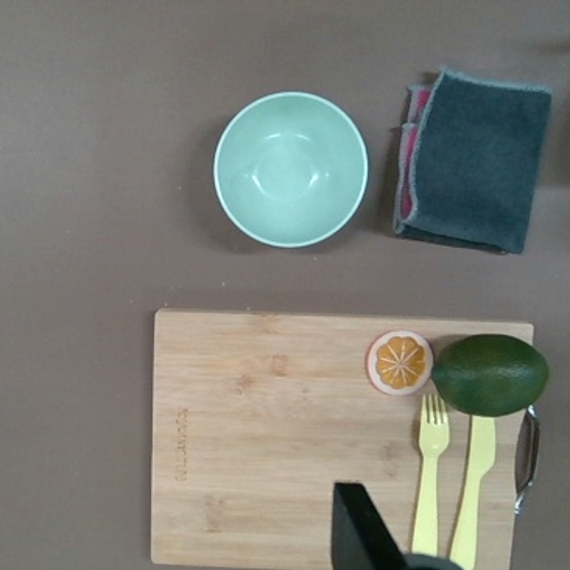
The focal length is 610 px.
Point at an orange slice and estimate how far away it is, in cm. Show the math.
Pixel: (399, 360)
Edge pixels: (368, 362), (432, 362)
Apparent span = 432 − 368 = 64 px
True span ≈ 5.5 cm
Depth = focal length × true span ÷ apparent span = 610 × 5.5 ÷ 64 = 52.4 cm
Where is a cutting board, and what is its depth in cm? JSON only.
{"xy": [270, 413], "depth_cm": 53.4}
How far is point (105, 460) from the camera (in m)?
0.560
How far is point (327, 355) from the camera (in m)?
0.526
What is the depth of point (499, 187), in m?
0.498
